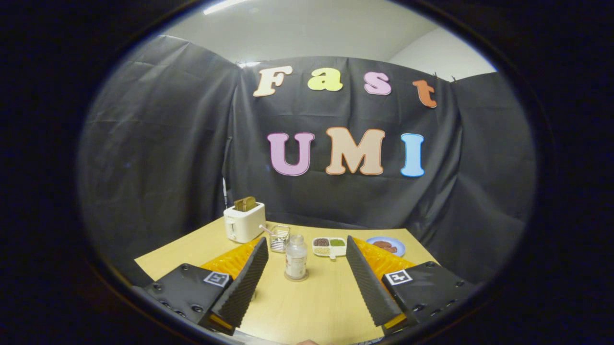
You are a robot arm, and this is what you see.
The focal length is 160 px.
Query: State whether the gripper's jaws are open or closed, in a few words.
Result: Open
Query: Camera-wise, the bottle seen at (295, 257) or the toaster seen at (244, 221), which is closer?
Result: The bottle.
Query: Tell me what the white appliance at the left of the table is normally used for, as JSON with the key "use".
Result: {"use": "toasting bread"}
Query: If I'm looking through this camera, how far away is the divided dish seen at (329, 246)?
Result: Approx. 0.622 m.
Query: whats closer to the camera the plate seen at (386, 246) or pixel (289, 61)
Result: The plate seen at (386, 246).
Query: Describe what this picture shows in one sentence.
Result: A gripper's two black-and-orange jaws reach over a light wooden table holding a white toaster, a clear bottle or jar, a divided dish and a blue plate, with colourful letters spelling "Fast UMI" on a black curtain behind.
